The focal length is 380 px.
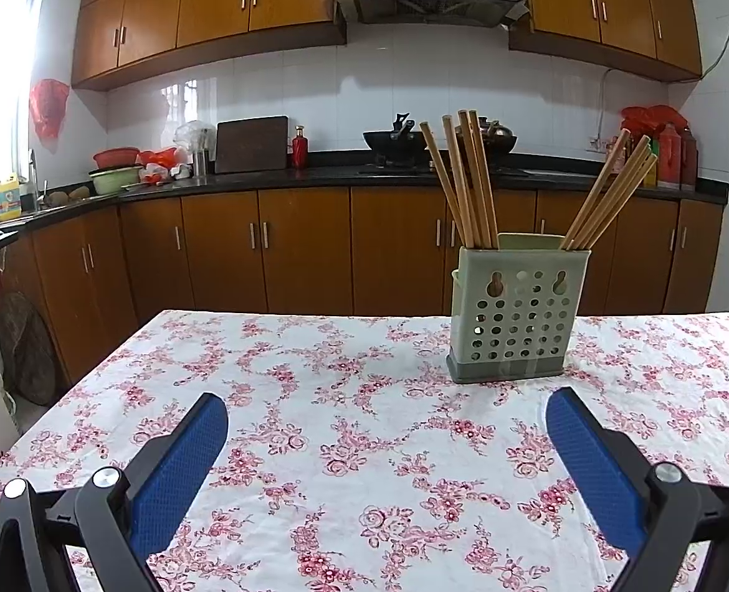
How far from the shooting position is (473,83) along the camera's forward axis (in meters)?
1.758

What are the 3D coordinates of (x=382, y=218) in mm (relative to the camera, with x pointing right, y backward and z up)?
(71, -1489, 306)

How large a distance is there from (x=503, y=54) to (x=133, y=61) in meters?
1.998

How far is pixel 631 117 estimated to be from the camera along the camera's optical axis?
1619mm

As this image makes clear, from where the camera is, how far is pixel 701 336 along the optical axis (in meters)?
0.419

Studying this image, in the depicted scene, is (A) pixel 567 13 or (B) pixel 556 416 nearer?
(B) pixel 556 416

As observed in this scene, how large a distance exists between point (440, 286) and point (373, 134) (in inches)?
28.53

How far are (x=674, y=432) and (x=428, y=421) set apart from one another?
244 mm

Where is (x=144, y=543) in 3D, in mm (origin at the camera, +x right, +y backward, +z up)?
(-51, -63, -56)

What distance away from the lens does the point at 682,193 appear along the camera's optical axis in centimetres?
135.6

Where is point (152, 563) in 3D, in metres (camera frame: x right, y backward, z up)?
(-0.139, -0.174, -0.172)

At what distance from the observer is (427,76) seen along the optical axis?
1768 mm

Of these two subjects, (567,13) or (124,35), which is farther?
(124,35)

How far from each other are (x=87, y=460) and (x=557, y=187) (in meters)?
1.642

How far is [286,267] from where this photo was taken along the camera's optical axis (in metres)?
1.590

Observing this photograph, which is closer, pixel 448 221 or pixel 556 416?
pixel 556 416

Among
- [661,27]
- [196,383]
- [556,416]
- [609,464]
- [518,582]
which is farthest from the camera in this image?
[661,27]

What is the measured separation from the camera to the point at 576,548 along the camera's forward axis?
18.1 cm

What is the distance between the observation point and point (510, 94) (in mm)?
1758

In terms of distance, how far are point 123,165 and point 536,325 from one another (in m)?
2.244

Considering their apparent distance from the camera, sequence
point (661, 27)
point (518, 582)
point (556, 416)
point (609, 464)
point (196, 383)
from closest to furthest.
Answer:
point (609, 464) < point (556, 416) < point (518, 582) < point (196, 383) < point (661, 27)

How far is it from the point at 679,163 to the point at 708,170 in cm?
24.9

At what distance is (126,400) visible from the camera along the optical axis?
33.1 centimetres
